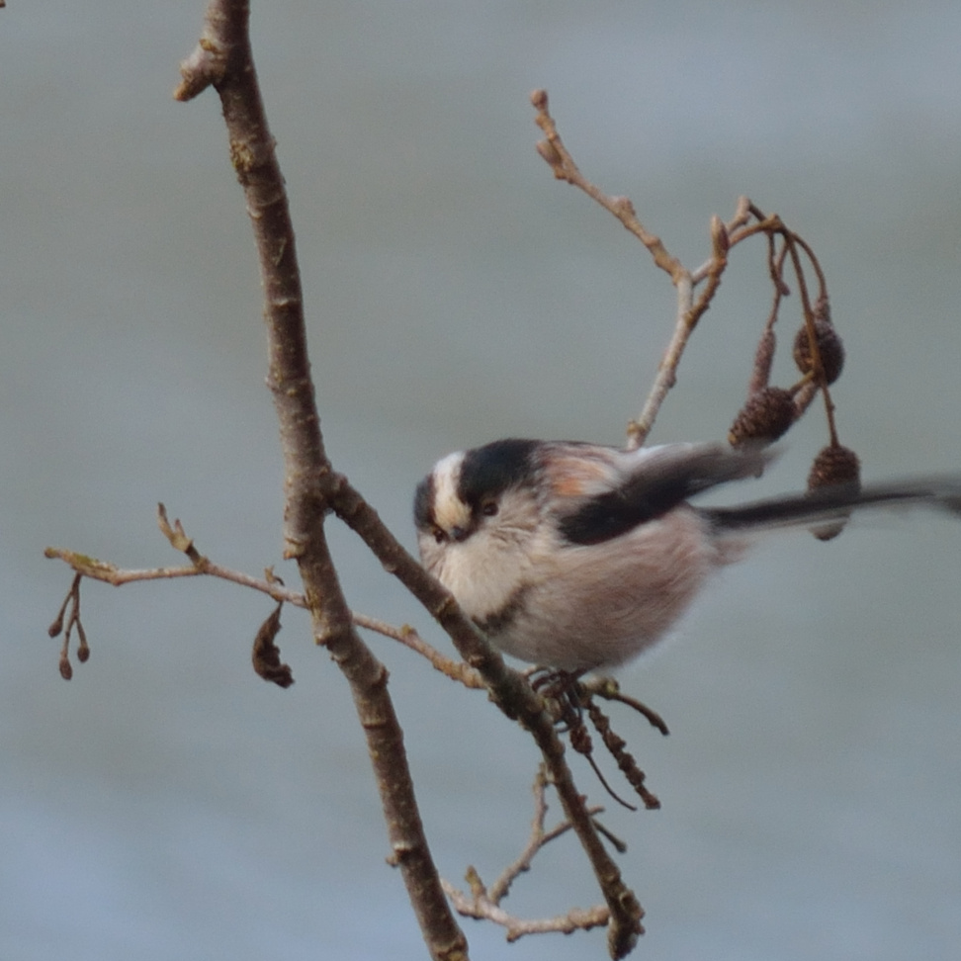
Estimate the distance from the camera to the dark brown cone at (832, 475). -> Looking through the camera, the dark brown cone at (832, 475) is about 43.2 cm away.
What depth would a depth sensor at the camera report for the bird at (626, 534)? -> The distance from the camera to the bird at (626, 534) is 48.0 cm.
What's farther from the viewpoint: the spot at (302, 474) or the spot at (587, 541)? -> Comparing how far the spot at (302, 474) and the spot at (587, 541) are from the camera, the farther is the spot at (587, 541).
Along the viewing direction, how far away is the spot at (771, 516)? -> From the viewpoint of this photo, the spot at (771, 516) is 49.0 cm away.
Where along the depth axis is the spot at (474, 578), counting from the camera? -> The z-distance from the camera to the spot at (474, 578) is 46.9 cm.
Tell me the distance between the spot at (474, 578) and the bird at (626, 534). -> The spot at (474, 578) and the bird at (626, 534) sit about 3.4 cm from each other.
